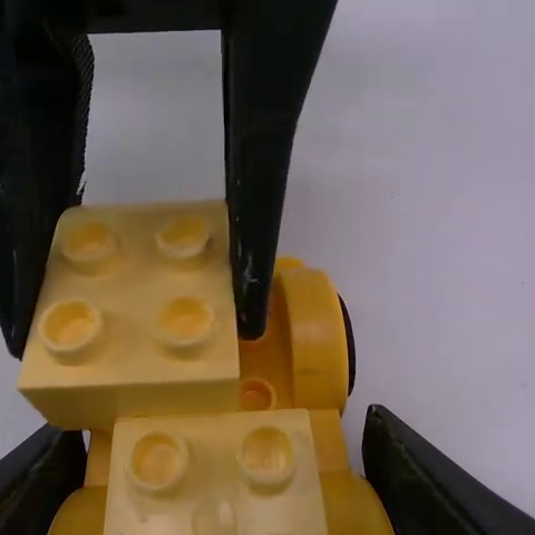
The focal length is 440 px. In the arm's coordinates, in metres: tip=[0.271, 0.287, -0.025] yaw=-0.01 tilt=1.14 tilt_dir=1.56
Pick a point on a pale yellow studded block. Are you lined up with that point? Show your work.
Pale yellow studded block: pixel (215, 480)
Going straight down, the gripper lands at: (226, 433)
Error right in the picture ≈ -0.002 m
Error up in the picture ≈ -0.017 m
Picture right, in the arm's axes = (cos(yaw), sin(yaw)) = (cos(-0.01), sin(-0.01)) = (1.000, -0.010)
Picture up, in the arm's axes = (-sin(yaw), cos(yaw)) = (0.010, 1.000)
Move = error right × picture right + error up × picture up = -0.002 × (1.000, -0.010) + (-0.017) × (0.010, 1.000) = (-0.002, -0.017) m
New position = tip + move = (0.271, 0.287) + (-0.002, -0.017) = (0.269, 0.270) m
Length of the move = √((-0.002)² + (-0.017)²) = 0.017 m
Lined up (within 0.02 m)? 0.017 < 0.02, so yes
